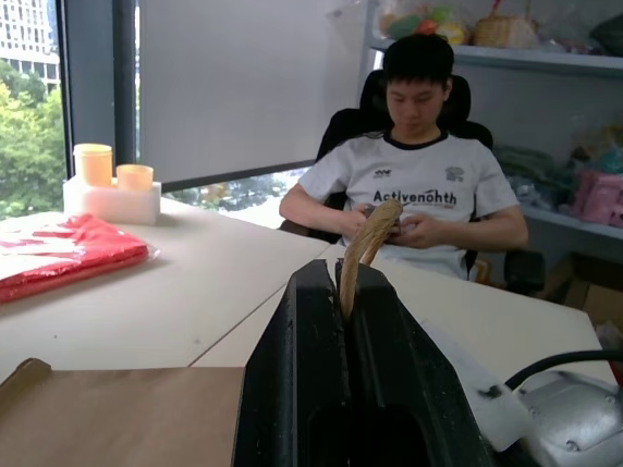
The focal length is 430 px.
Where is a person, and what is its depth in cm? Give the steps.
Pixel: (418, 181)
Endpoints: (369, 133), (526, 244)
Size in the image = √((526 − 369)² + (244 − 133)²) = 192 px
Physical size ≈ 46.8 cm
Distance = focal length × physical size / size in the image = 430 × 46.8 / 192 = 104.8 cm
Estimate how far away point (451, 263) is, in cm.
101.4
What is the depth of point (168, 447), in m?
0.290
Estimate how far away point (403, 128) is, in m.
1.058
